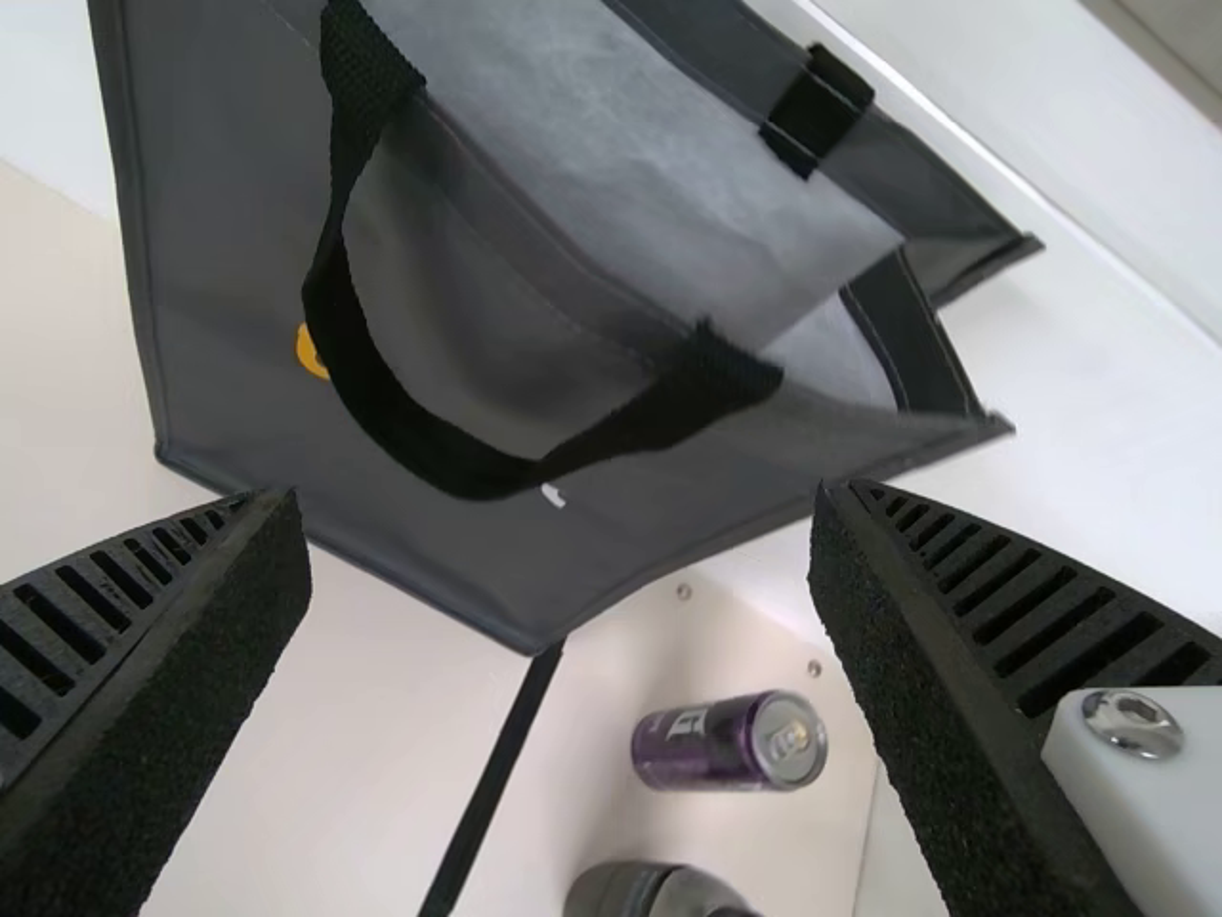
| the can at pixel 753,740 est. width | 0.052 m |
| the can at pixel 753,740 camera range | 0.431 m |
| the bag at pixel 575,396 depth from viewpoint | 0.245 m |
